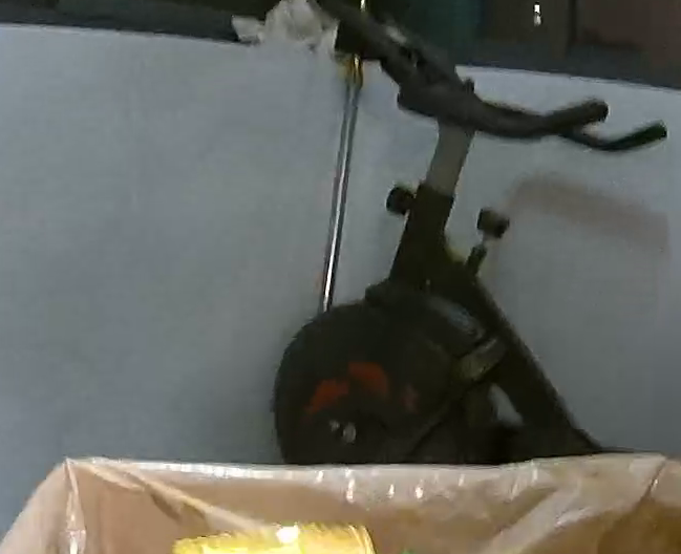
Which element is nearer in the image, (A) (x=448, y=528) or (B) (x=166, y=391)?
(A) (x=448, y=528)

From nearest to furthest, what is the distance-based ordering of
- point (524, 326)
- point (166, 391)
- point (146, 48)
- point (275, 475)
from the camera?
point (275, 475)
point (146, 48)
point (166, 391)
point (524, 326)

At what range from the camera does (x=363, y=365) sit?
1397mm

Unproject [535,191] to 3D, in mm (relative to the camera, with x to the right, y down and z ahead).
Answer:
(376, -172, 1486)

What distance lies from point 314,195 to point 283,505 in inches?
54.58

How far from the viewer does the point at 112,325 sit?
1.268 metres

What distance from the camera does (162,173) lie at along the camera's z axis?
1319mm

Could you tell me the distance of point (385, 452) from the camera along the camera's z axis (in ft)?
4.505

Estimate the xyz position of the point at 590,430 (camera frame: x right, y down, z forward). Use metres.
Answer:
(0.482, 0.279, 1.434)

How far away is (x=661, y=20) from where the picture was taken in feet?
4.564

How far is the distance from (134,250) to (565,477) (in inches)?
42.22

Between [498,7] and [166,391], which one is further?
[498,7]

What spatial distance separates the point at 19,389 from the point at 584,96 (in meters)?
1.122

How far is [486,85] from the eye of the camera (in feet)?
5.107

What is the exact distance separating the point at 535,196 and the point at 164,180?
693mm

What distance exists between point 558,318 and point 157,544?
4.217 feet

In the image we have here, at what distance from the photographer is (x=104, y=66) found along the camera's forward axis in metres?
1.194

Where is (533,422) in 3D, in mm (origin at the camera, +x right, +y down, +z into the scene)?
(315, 226, 1231)

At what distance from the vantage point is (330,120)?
5.475 feet

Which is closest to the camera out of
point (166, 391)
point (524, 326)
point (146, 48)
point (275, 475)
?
point (275, 475)

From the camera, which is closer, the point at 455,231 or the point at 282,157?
the point at 455,231

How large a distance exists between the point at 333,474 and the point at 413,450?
106.4 centimetres

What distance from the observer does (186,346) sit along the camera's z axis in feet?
4.628
